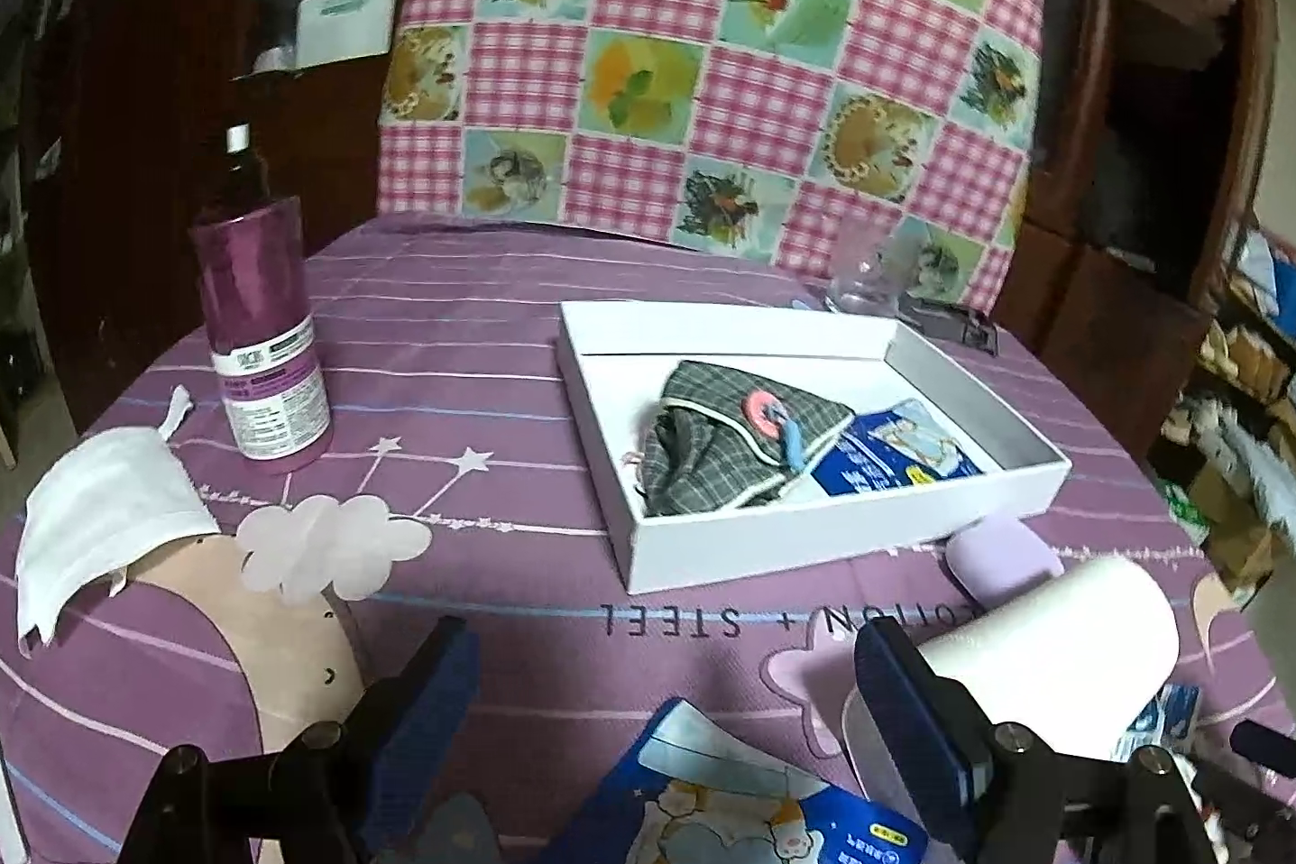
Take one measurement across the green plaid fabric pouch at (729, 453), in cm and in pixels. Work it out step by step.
Real size ≈ 6.9 cm
Opposite edges: (652, 427), (797, 477)
Size in the image = √((797 − 652)² + (477 − 427)²) = 153 px
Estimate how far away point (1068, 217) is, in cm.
52.2
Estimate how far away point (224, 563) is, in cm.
17.8
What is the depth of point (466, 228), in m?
0.561
